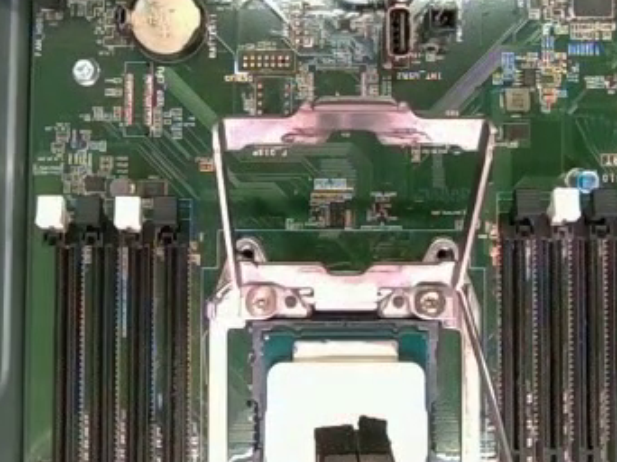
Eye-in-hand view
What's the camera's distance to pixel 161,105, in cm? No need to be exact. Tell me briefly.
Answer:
Along the camera's viewing axis, pixel 161,105 is 20cm out.
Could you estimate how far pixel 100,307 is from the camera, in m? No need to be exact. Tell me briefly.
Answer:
Pixel 100,307 sits 0.20m from the camera.
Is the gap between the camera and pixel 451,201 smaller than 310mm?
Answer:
yes
